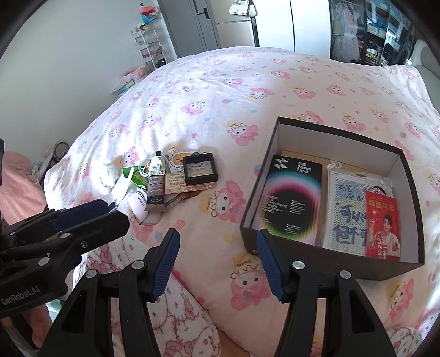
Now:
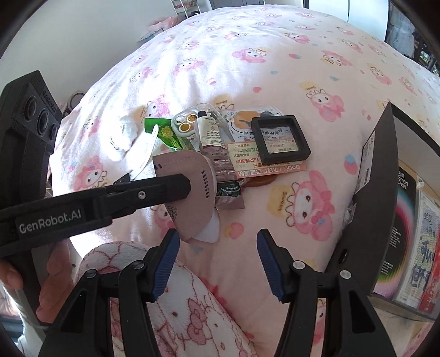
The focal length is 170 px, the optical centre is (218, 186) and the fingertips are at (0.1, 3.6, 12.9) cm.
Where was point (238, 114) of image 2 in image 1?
[176, 155]
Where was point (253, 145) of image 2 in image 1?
[182, 174]
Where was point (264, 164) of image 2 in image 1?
[187, 185]
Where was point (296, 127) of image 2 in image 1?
[211, 161]
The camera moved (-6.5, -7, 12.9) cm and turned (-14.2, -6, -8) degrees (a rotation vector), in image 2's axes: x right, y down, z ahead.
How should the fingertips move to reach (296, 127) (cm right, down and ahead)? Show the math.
Same point in image 1: (211, 161)
Lens distortion: too large to triangulate
Depth ≈ 21.8 cm
Right of the camera ≈ 11.4 cm
Down from the camera ≈ -8.5 cm
Offset = (right, down, depth) - fingertips = (11.4, -8.5, 21.8) - (0.1, 3.6, 12.9) = (11.3, -12.1, 8.9) cm
Between the fingers? no
